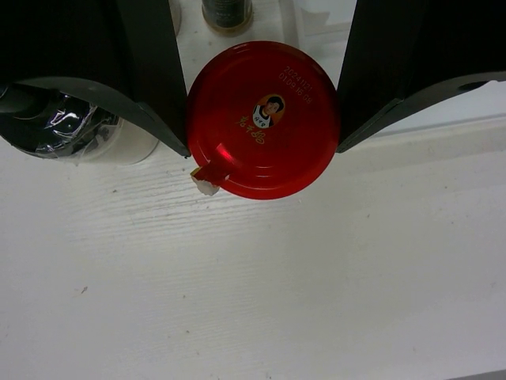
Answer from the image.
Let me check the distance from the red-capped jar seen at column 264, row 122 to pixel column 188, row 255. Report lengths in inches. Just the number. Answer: 7.0
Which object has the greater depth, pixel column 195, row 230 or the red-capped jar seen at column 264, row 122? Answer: pixel column 195, row 230
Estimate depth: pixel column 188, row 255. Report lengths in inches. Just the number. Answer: 10.6
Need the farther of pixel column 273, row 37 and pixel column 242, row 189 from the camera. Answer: pixel column 273, row 37
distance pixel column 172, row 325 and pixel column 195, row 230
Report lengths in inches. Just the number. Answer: 3.5
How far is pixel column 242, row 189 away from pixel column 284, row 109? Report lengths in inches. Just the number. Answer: 1.4
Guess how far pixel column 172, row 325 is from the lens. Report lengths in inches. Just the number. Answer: 10.8
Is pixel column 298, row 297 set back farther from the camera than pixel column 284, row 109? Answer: yes
